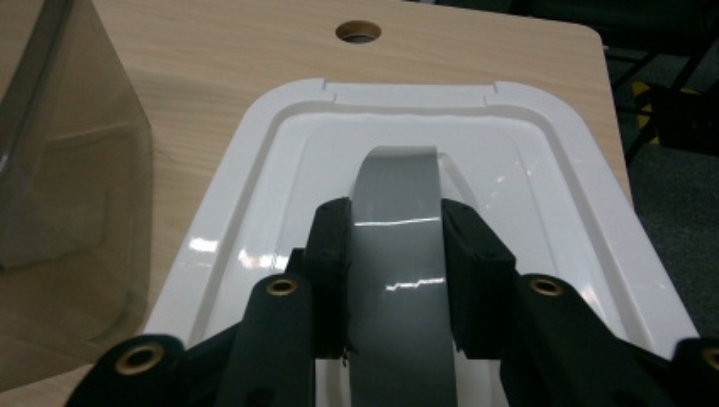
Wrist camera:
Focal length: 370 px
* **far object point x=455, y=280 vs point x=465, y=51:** point x=465, y=51
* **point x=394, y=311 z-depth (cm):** 8.7
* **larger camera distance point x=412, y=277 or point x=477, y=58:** point x=477, y=58
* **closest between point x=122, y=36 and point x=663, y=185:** point x=122, y=36
